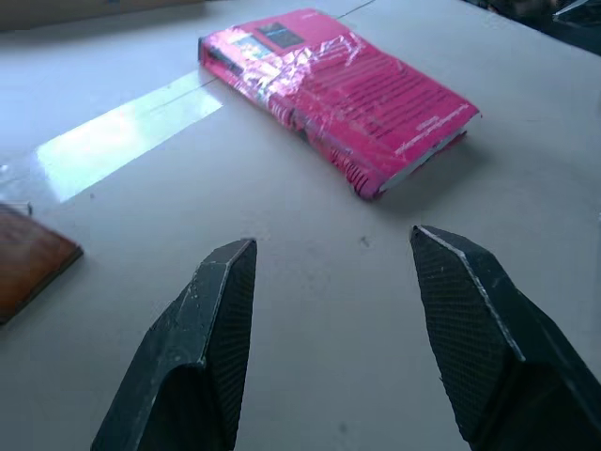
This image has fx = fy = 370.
How much is the distance from the surface at (321,72) to the surface at (213,114), in mm? -> 98 millimetres
I need to know: is the surface at (38,311) over 110 millimetres from the camera? Answer yes or no. -> yes
What's the depth of the surface at (321,72) in this frame, in mm? -> 314 millimetres
Estimate, in the real 3D scene, the distance from the surface at (426,284) to the surface at (38,311). (in mm) -> 186 millimetres
Give the depth of the surface at (314,41) relative to the camera. (in mm) -> 346 millimetres
Tell me how far into the scene the surface at (477,283) sits, measured from the camera. (in mm) -> 68 millimetres
So how far away from us is the surface at (458,259) in this picture, in mm? -> 74 millimetres
The surface at (213,114): less than 400 millimetres from camera? Answer yes or no. -> yes
